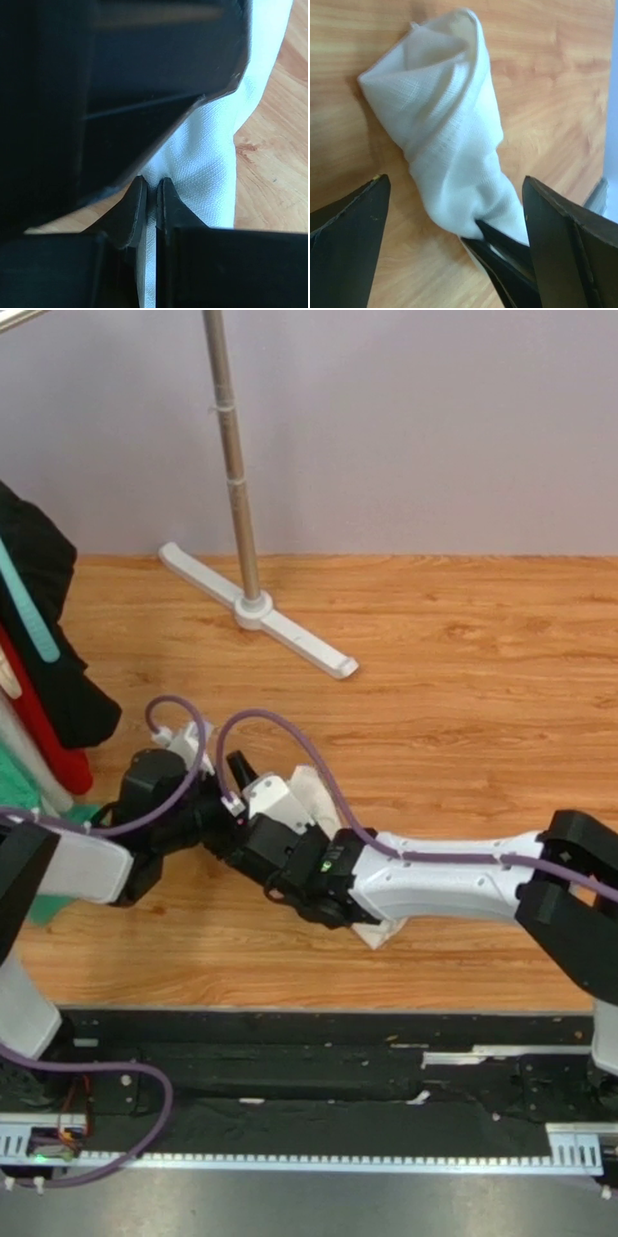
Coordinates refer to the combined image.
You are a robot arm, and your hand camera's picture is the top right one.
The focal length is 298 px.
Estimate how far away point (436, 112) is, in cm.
14.6
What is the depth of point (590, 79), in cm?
49.6
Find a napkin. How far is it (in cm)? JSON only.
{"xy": [449, 123], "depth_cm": 14.8}
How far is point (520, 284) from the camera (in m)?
0.163
